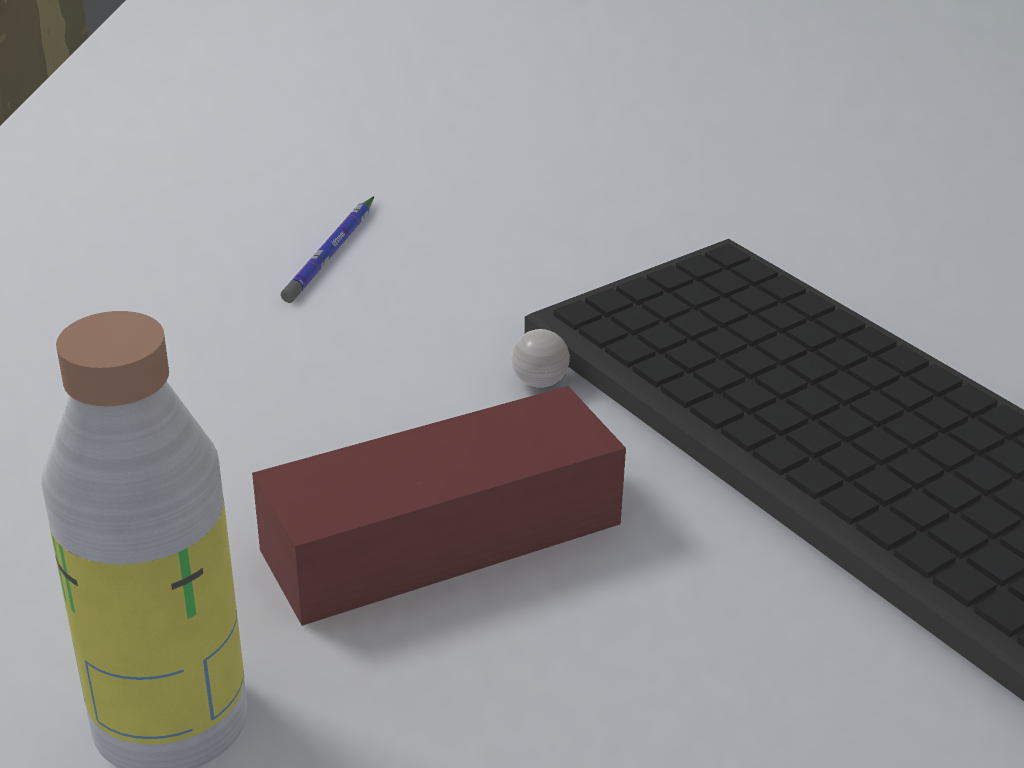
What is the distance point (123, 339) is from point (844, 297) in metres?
0.42

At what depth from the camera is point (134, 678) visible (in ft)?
1.55

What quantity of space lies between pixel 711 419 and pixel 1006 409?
12.7 centimetres

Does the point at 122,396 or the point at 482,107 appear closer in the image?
the point at 122,396

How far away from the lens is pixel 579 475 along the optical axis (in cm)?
58.2

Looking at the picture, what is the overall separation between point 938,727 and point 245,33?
700 mm

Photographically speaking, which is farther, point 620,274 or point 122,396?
point 620,274

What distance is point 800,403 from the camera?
0.65 meters

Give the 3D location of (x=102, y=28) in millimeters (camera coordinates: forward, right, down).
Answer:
(1033, -277, -241)

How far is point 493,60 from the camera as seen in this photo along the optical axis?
3.273ft

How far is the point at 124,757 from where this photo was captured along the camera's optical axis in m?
0.49

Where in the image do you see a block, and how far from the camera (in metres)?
(437, 502), 0.557 metres

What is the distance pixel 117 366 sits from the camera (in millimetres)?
422

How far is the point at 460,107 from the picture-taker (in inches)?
36.84

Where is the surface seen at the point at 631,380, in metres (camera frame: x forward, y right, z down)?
(0.667, 0.052, -0.002)

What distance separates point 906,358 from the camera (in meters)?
0.68

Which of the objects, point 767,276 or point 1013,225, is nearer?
point 767,276

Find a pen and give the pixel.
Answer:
(325, 252)

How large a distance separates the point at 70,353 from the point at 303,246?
1.210ft
